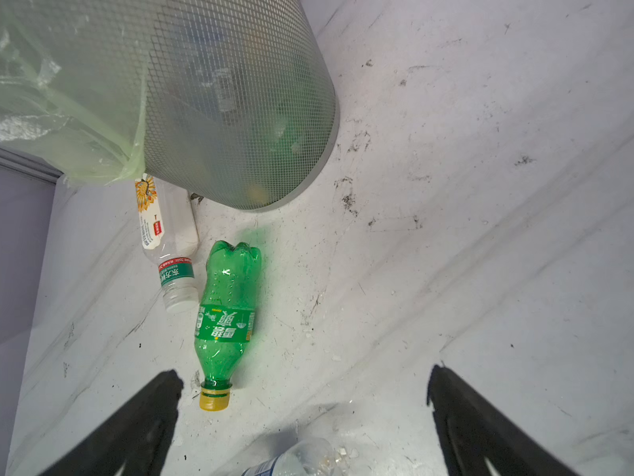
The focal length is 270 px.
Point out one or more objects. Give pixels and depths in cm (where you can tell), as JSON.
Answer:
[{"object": "clear sunflower-label bottle", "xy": [167, 230]}, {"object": "green bottle", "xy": [228, 312], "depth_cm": 27.2}]

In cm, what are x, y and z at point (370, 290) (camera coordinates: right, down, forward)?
(5.2, 4.8, 26.9)

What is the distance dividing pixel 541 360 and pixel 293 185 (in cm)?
26.1

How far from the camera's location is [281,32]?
0.208m

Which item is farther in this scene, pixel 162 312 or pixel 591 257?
pixel 162 312

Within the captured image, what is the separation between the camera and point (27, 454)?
456 mm

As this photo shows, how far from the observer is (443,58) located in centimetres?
29.2

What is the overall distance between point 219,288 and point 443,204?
0.238 m

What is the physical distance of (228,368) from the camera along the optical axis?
27.5 centimetres

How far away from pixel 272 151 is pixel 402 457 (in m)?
0.276

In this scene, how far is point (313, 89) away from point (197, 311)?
30.1 cm

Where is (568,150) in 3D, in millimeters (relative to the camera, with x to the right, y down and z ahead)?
(205, -67, 229)

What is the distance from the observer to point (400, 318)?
253 millimetres

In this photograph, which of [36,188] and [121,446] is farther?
[36,188]

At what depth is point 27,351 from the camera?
1.766 ft

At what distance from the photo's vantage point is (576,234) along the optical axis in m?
0.215

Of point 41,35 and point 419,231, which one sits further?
point 419,231

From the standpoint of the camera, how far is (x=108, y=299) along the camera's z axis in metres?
0.454
